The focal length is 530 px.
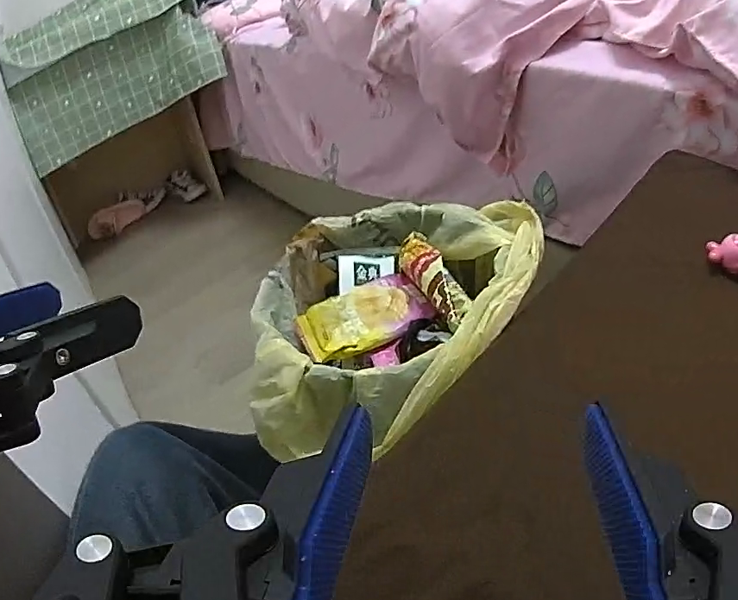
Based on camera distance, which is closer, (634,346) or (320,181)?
(634,346)

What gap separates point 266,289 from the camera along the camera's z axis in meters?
0.45

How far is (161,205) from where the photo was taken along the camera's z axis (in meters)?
1.93

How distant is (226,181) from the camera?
193.8 centimetres

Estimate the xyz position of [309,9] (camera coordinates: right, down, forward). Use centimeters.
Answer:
(-13.4, -53.8, 89.8)

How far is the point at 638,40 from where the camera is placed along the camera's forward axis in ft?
1.62

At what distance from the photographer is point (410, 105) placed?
2.810 ft

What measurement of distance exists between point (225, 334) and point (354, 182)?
467mm

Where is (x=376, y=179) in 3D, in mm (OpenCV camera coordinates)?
(12, -243, 1063)

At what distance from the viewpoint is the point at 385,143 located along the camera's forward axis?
3.214ft

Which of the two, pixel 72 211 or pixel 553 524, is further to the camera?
pixel 72 211

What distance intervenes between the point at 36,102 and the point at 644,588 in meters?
1.75

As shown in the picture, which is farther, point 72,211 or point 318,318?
point 72,211

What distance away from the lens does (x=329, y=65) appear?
39.52 inches

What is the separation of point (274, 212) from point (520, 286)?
1.39 metres

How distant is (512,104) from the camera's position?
654 millimetres

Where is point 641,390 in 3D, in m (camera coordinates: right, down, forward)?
(0.155, 0.054, 0.276)

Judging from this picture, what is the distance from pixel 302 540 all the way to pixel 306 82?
1176 millimetres

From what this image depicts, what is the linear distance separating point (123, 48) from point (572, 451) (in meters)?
1.67

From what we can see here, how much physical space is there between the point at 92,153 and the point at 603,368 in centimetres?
196.0

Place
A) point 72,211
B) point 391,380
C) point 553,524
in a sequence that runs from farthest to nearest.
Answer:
point 72,211
point 391,380
point 553,524

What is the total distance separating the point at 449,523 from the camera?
24.4 cm

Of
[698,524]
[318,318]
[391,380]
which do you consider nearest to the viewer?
[698,524]
